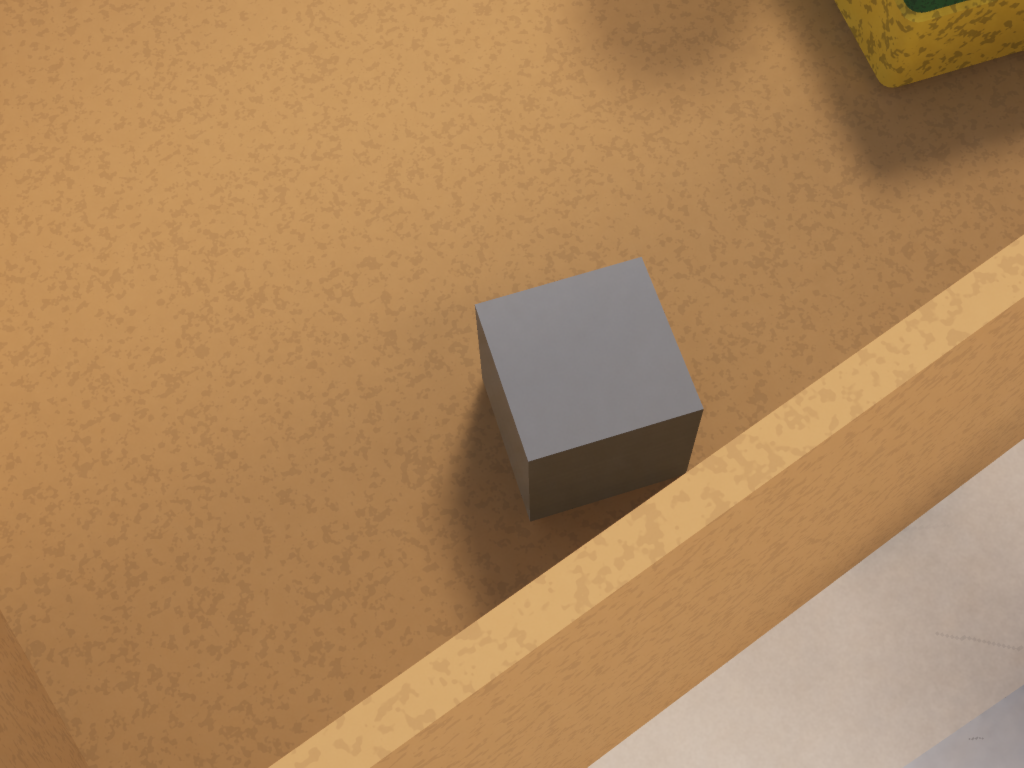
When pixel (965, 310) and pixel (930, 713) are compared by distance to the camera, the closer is pixel (965, 310).
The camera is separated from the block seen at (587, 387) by 23.5 centimetres.
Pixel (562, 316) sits 24.1 centimetres from the camera.
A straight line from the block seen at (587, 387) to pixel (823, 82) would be 11.2 centimetres long.
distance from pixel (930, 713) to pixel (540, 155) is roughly 14.2 centimetres
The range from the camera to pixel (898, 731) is 24.4 centimetres.
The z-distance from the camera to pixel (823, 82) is 30.2 centimetres.
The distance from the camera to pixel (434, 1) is 31.4 centimetres.
